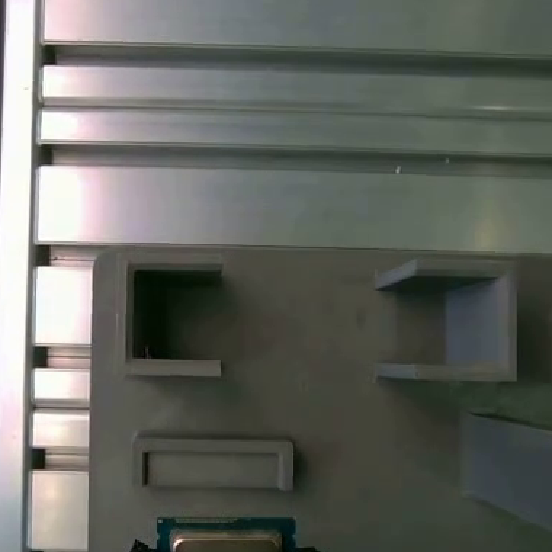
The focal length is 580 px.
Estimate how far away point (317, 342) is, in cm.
21.9
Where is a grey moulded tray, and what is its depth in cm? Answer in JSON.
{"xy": [452, 329], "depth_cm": 21.4}
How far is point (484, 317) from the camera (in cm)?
19.1
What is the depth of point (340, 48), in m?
0.23
